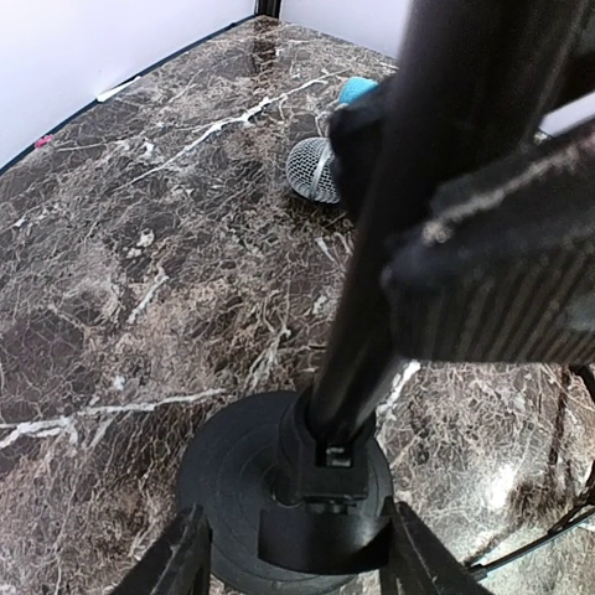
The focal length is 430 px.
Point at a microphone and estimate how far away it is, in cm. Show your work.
Pixel: (310, 160)
Edge pixels: (306, 139), (314, 201)
Size in pixels = sqrt((314 - 306)^2 + (201 - 139)^2) = 63 px
Real size ≈ 4.7 cm
Depth = focal length * real size / size in pixels = 430 * 4.7 / 63 = 32.1 cm
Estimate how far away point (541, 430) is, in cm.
24.7
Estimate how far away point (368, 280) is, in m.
0.04
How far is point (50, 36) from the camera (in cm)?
31.0
